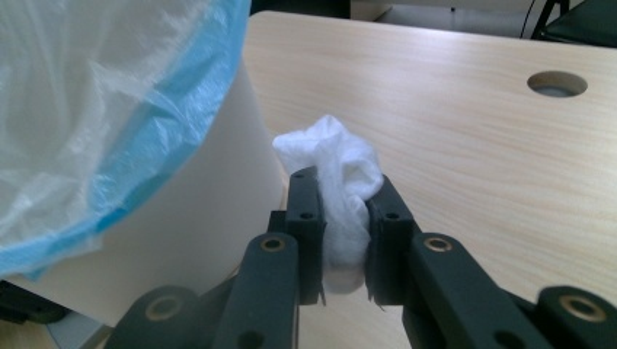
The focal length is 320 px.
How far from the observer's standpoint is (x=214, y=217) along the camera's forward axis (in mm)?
205

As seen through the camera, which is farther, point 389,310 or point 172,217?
point 389,310

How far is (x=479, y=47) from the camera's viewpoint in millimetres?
398

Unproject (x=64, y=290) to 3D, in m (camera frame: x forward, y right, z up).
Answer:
(0.170, -0.132, -0.063)

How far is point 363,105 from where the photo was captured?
0.36m

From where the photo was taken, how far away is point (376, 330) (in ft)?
0.66

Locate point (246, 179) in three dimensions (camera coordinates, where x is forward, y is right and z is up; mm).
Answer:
(221, -43, -4)

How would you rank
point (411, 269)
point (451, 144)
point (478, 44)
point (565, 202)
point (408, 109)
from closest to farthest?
point (411, 269), point (565, 202), point (451, 144), point (408, 109), point (478, 44)

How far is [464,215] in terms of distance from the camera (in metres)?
0.24

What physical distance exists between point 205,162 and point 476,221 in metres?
0.20

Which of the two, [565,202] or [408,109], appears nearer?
[565,202]

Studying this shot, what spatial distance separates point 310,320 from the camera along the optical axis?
0.699 feet

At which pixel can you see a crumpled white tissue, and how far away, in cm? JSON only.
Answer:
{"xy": [338, 181], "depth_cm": 10.0}

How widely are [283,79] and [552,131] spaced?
1.028 feet

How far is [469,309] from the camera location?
5.2 cm

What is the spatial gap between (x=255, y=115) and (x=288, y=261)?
172mm

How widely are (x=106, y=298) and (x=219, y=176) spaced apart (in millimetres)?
95

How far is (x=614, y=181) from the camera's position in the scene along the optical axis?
0.772ft
